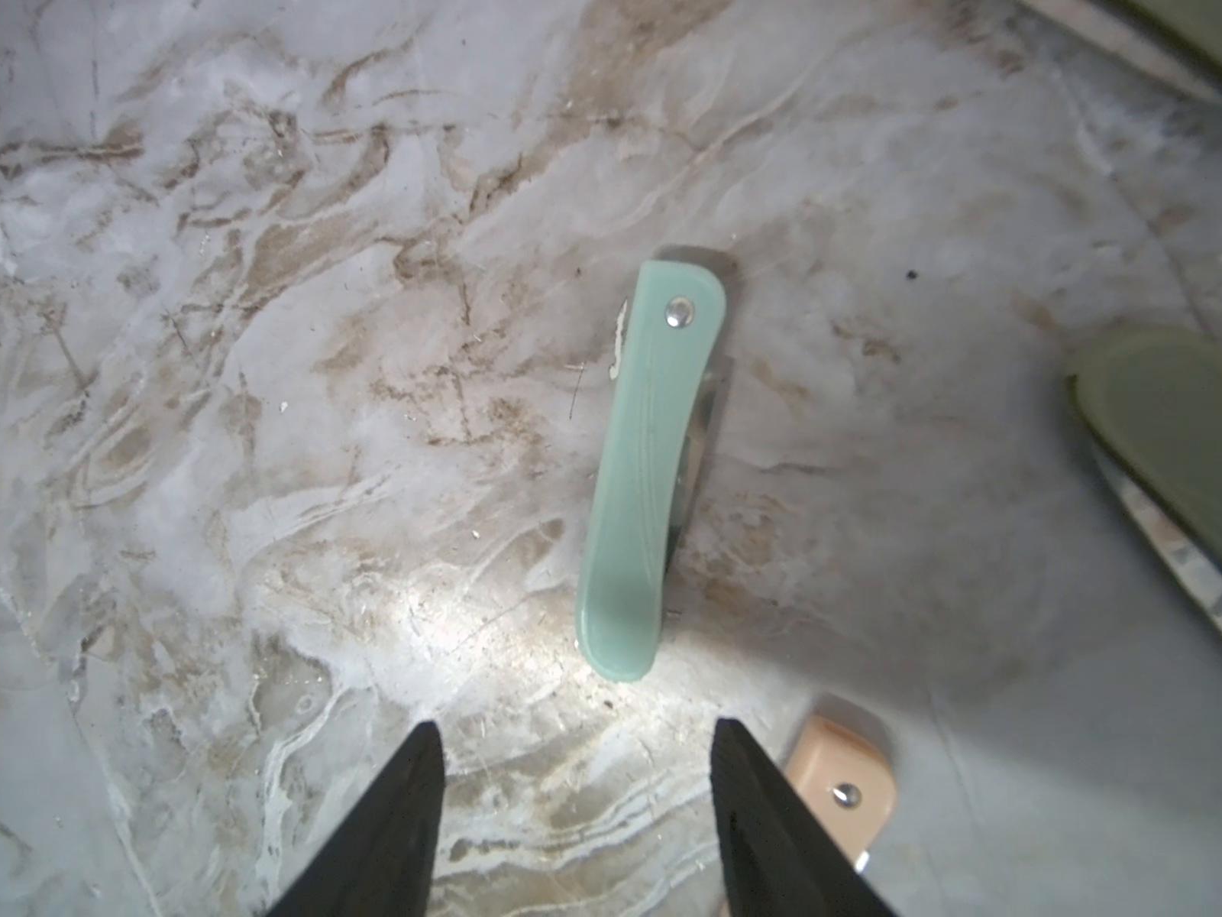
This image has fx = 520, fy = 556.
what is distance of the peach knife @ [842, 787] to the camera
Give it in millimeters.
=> about 118 mm
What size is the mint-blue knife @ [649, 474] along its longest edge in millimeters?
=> about 102 mm
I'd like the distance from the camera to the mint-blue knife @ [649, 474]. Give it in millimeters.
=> about 133 mm
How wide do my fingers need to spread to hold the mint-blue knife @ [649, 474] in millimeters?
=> about 25 mm
